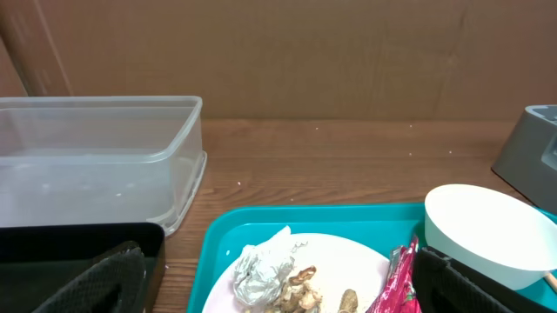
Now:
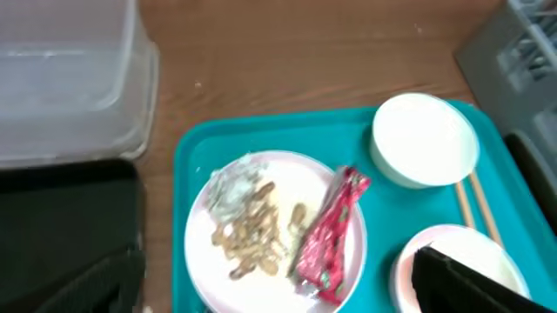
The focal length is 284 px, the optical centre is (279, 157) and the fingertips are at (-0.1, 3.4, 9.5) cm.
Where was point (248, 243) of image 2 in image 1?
out of view
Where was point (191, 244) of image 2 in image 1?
out of view
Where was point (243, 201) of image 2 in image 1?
[278, 277]
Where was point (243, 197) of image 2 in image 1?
[278, 273]
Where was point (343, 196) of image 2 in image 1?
[405, 272]
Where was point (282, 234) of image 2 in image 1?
out of view
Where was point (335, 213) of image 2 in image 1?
[399, 290]
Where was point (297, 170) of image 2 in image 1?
[344, 254]
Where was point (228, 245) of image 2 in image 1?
out of view
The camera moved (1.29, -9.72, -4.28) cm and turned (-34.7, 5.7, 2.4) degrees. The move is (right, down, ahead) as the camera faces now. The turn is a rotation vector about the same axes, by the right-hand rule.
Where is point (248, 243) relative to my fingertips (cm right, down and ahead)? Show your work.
Same point in image 1: out of view, so can't triangulate
Depth ≈ 28.9 cm
Right of the camera = (x − centre x) × depth / focal length = (248 − 279) × 28.9 / 284 = -3.2 cm
Down from the camera = (y − centre y) × depth / focal length = (243 − 157) × 28.9 / 284 = 8.8 cm
Offset = (right, down, depth) − fingertips = (-3.2, 8.8, 28.9) − (-0.1, 3.4, 9.5) = (-3.1, 5.4, 19.4) cm
Between the fingers? no
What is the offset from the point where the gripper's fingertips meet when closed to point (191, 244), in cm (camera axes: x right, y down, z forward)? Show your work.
Same point in image 1: out of view, so can't triangulate
Depth ≈ 28.7 cm
Right of the camera = (x − centre x) × depth / focal length = (191 − 279) × 28.7 / 284 = -8.9 cm
Down from the camera = (y − centre y) × depth / focal length = (244 − 157) × 28.7 / 284 = 8.8 cm
Offset = (right, down, depth) − fingertips = (-8.9, 8.8, 28.7) − (-0.1, 3.4, 9.5) = (-8.8, 5.4, 19.2) cm
Between the fingers? no
